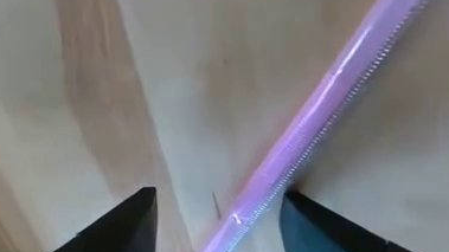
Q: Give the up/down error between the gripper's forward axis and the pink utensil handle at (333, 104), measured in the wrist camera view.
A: Up: 33mm.
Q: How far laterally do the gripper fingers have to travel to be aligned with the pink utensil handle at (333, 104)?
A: Right: 23mm.
